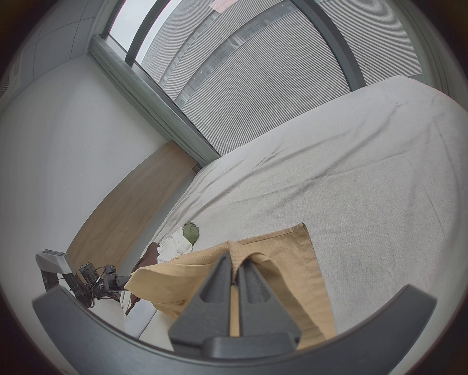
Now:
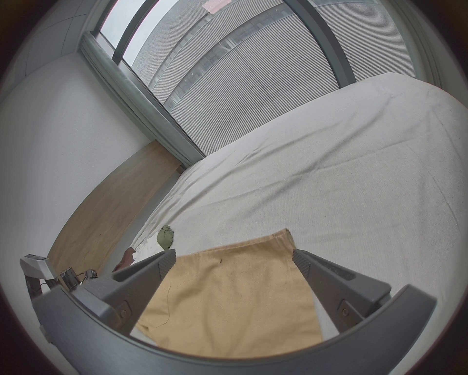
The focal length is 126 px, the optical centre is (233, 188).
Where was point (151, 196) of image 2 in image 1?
[169, 194]
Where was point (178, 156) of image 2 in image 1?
[194, 155]
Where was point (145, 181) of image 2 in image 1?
[164, 180]
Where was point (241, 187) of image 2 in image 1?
[262, 188]
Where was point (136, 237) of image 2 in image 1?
[157, 232]
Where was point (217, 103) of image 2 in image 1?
[232, 104]
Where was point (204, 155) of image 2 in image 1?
[219, 155]
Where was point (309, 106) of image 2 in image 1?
[322, 110]
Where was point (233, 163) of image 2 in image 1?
[251, 165]
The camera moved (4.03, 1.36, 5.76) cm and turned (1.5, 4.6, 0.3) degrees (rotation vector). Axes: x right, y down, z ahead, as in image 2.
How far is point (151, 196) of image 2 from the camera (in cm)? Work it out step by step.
Same point in image 1: (169, 194)
Lens distortion: too large to triangulate
Depth ≈ 97.0 cm
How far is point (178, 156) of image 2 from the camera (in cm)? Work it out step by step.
Same point in image 1: (194, 155)
Lens distortion: small
With the camera's turn undone = (194, 155) rotated by (-1.5, -4.6, -0.3) degrees = (183, 158)
Parallax in x = 183 - 178 = 5 px, too small to triangulate
Depth ≈ 122.4 cm
